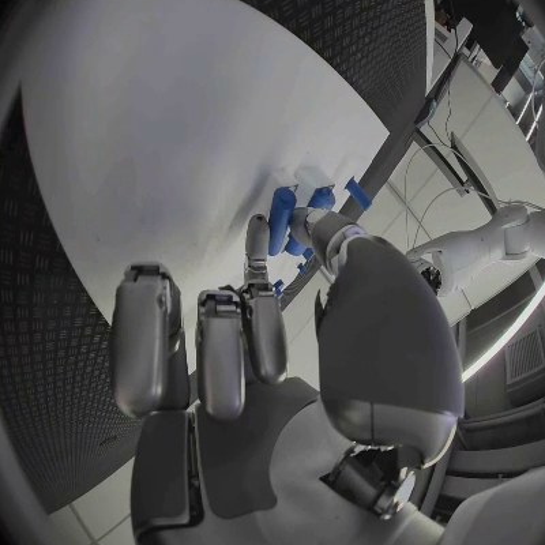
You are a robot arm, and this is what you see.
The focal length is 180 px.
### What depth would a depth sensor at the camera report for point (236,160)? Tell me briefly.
Measured from the camera, point (236,160) is 8.7 cm away.

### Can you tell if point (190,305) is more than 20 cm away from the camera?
no

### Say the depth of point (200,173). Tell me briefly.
The z-distance from the camera to point (200,173) is 7.7 cm.

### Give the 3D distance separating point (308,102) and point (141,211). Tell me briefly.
The distance separating point (308,102) and point (141,211) is roughly 10.1 cm.

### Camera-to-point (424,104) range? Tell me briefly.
The depth at point (424,104) is 33.4 cm.

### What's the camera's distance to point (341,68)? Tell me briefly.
Point (341,68) is at a depth of 8.5 cm.

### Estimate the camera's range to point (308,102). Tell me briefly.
Point (308,102) sits 9.0 cm from the camera.

